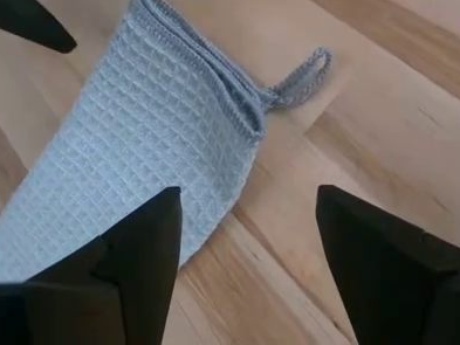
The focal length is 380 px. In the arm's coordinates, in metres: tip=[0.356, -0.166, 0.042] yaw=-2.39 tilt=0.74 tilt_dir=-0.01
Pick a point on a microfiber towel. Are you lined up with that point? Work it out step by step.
Microfiber towel: at (163, 126)
Spot straight below the gripper: (313, 200)
Error right in the picture ≈ -0.062 m
Error up in the picture ≈ 0.030 m
Picture right, in the arm's axes = (cos(yaw), sin(yaw)) = (cos(-2.39), sin(-2.39)) = (-0.731, -0.683)
Picture up, in the arm's axes = (-sin(yaw), cos(yaw)) = (0.683, -0.731)
Move = error right × picture right + error up × picture up = -0.062 × (-0.731, -0.683) + 0.030 × (0.683, -0.731) = (0.066, 0.020) m
New position = tip + move = (0.356, -0.166) + (0.066, 0.020) = (0.422, -0.146) m
Distance to move = √(0.066² + 0.020²) = 0.069 m
Lined up (within 0.02 m)? 0.069 ≥ 0.02, so no
